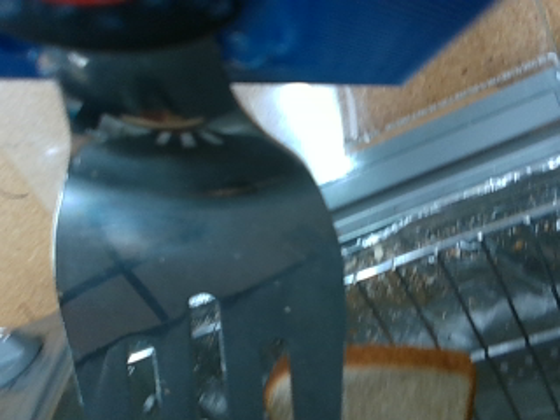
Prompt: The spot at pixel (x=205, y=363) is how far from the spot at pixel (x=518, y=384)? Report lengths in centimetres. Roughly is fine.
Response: 19 cm.

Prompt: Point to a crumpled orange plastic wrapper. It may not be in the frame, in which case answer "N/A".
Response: N/A

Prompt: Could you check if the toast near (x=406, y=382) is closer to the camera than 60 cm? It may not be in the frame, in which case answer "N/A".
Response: Yes.

